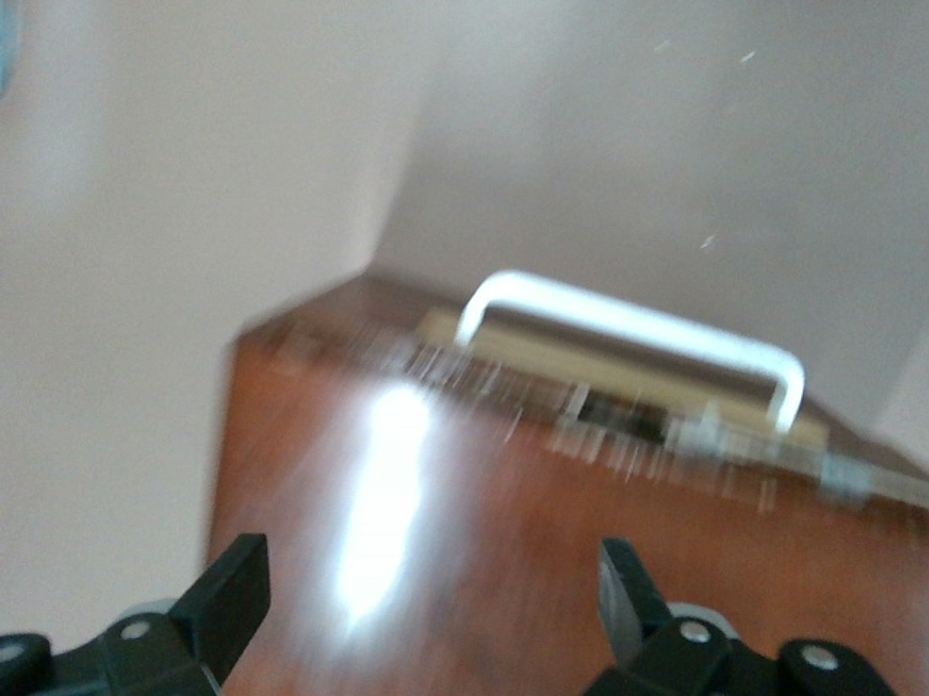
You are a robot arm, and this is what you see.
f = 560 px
- shift to point the gripper at the white handle at (x=537, y=296): 4.4 cm to the right, 8.0 cm up
- the white handle at (x=537, y=296) offset from the fingertips along pointing direction: 12.1 cm
